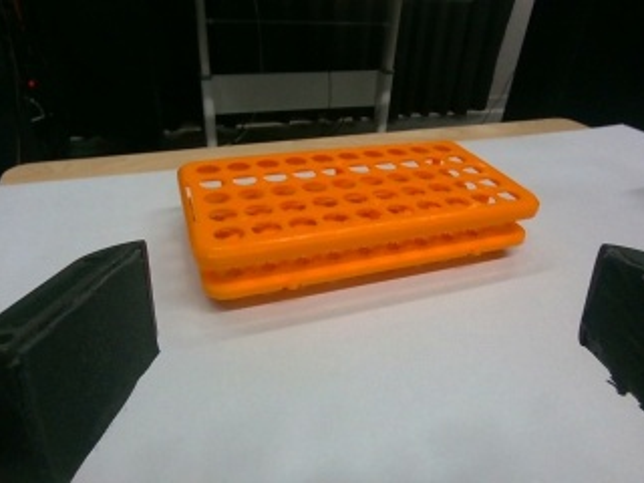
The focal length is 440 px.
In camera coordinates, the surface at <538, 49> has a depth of 55.9 in.
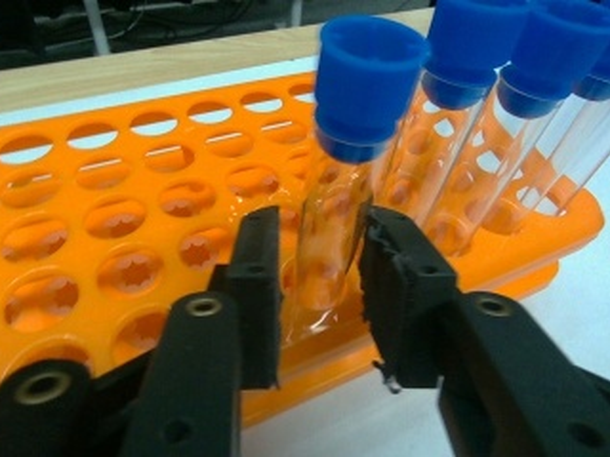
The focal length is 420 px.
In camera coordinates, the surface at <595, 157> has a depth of 5.1 in.
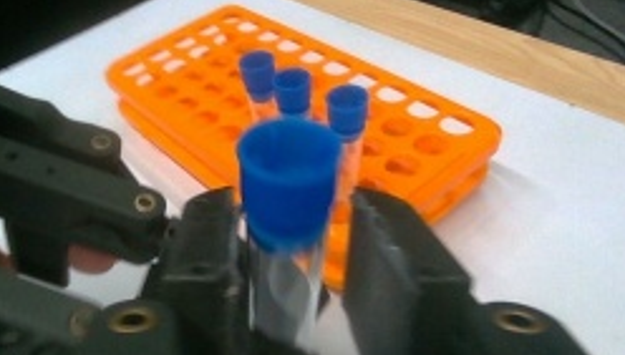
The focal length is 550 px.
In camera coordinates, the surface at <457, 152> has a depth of 11.5 in.
